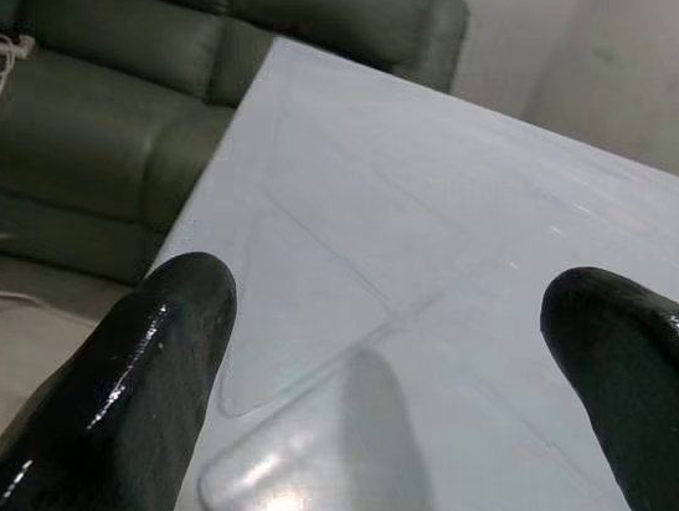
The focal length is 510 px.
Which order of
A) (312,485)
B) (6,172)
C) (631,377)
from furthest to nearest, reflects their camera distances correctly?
(6,172) → (312,485) → (631,377)

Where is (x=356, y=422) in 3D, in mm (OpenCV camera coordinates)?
(6, 52, 159)

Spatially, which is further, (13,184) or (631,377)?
(13,184)

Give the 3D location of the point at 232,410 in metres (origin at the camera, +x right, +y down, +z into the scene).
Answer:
(-0.030, 0.044, 0.147)

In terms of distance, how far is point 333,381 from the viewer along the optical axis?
0.171 m

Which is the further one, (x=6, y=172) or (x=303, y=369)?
(x=6, y=172)

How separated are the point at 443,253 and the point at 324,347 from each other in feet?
0.426

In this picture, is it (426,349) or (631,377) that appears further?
(426,349)

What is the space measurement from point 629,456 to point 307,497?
0.083m

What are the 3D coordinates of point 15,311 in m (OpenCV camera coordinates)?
(-0.656, 0.113, 1.048)

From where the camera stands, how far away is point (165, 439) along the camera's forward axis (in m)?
0.071

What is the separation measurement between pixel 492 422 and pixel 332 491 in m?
0.072

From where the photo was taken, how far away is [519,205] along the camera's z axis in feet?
1.401

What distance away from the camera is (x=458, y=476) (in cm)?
15.4

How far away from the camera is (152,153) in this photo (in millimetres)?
960

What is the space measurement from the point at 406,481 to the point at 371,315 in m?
0.078

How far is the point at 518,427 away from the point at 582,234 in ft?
0.932

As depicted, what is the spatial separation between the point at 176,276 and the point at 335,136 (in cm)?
35.0

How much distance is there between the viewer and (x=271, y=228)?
24.8 centimetres

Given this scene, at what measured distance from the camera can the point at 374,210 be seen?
12.22 inches

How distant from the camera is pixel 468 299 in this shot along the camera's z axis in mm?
253

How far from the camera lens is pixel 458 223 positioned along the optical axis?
13.37 inches

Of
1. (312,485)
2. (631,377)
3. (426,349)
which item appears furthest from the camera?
(426,349)
